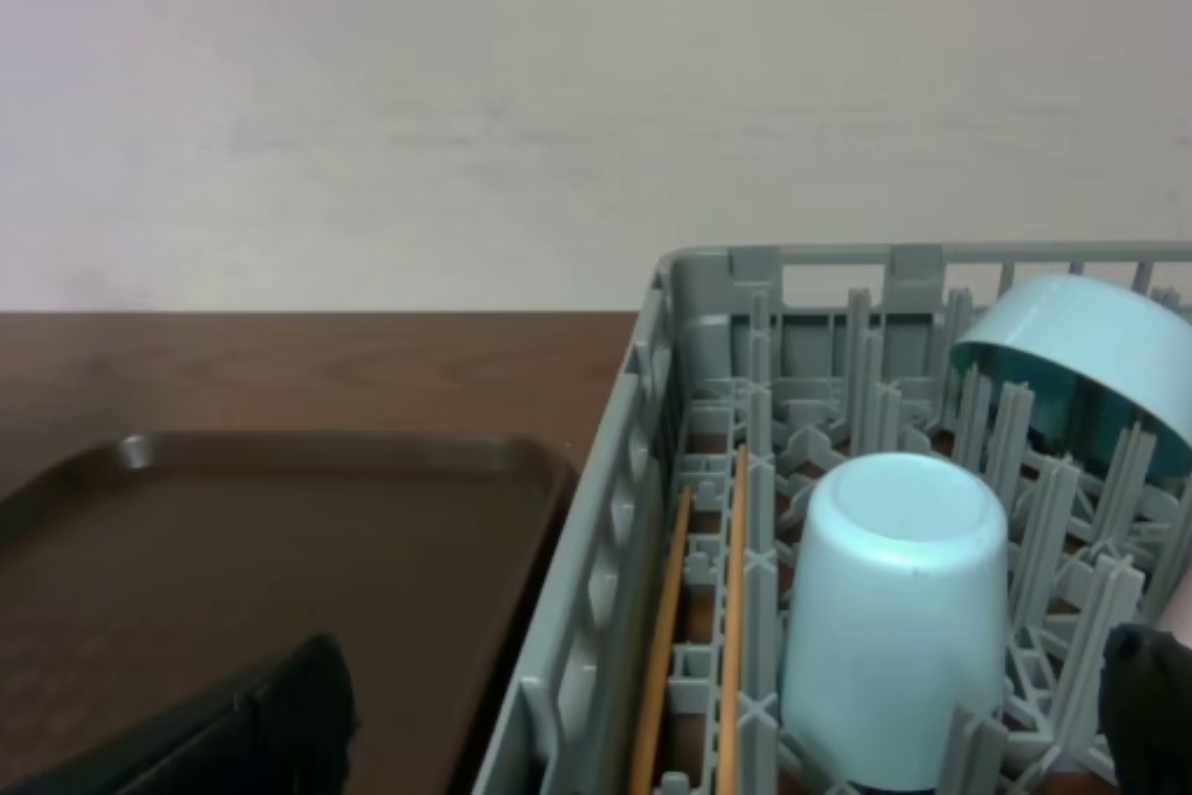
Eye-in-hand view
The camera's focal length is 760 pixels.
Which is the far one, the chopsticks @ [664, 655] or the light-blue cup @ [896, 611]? The chopsticks is deeper.
